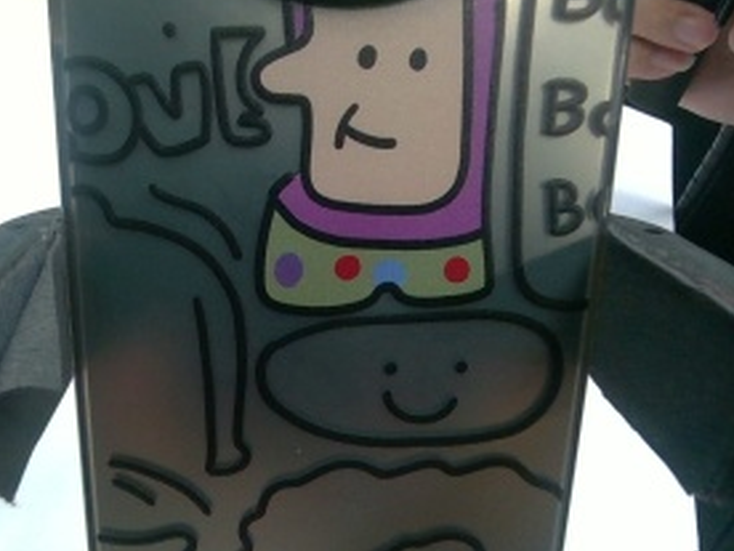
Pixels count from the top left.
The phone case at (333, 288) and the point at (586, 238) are 3.6 centimetres apart.
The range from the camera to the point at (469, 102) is 7.7 centimetres.
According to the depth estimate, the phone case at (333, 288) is 7.8 centimetres from the camera.
